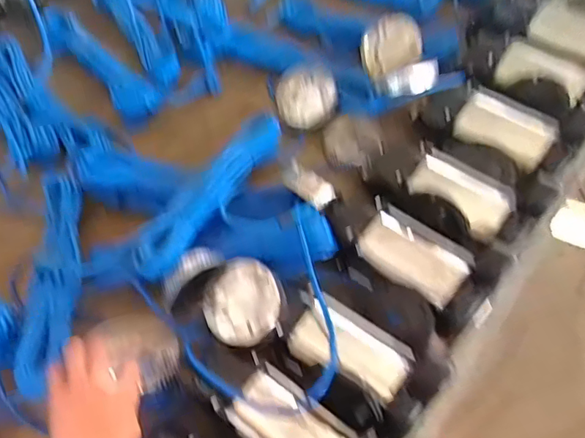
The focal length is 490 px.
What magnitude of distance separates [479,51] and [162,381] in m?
0.793

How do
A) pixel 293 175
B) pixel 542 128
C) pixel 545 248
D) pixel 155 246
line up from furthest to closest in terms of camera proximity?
1. pixel 545 248
2. pixel 542 128
3. pixel 293 175
4. pixel 155 246

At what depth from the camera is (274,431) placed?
1.809ft

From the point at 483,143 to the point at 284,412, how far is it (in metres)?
0.543

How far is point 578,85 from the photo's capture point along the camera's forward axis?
955mm

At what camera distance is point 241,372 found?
591mm

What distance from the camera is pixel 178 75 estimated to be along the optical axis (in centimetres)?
94.5

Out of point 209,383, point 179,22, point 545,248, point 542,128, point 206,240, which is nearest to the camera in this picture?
point 209,383

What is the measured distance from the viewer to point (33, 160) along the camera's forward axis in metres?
0.777

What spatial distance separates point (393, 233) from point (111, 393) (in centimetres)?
44.0

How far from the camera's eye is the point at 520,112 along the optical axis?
0.864 m

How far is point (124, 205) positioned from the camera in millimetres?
769

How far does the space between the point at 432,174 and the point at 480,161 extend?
13.5 cm

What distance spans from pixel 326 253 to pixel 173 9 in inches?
25.71

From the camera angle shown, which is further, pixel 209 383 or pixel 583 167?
pixel 583 167

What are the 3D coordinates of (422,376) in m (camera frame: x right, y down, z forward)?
(0.136, 0.170, 0.534)

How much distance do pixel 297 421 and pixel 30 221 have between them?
56.0 centimetres

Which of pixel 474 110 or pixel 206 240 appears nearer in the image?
pixel 206 240

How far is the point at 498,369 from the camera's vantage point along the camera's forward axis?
156.8 cm

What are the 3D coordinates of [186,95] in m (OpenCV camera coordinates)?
(-0.201, -0.228, 0.927)

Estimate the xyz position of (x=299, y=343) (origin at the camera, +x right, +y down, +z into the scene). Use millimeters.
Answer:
(7, 156, 611)

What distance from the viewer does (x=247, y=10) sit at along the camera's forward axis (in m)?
1.105
